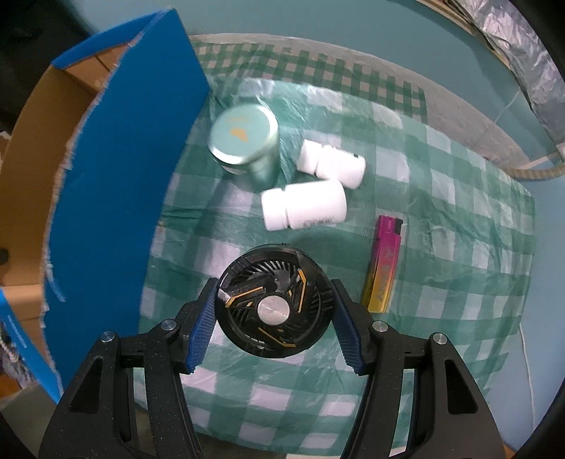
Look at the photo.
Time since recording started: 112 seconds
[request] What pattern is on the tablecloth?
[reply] Green and white checks
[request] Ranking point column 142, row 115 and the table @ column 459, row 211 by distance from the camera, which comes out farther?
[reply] the table @ column 459, row 211
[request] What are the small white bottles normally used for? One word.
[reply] Storage
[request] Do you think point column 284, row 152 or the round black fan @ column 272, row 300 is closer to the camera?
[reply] the round black fan @ column 272, row 300
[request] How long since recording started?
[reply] It has been 112 seconds since recording started.
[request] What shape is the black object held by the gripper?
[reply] Round
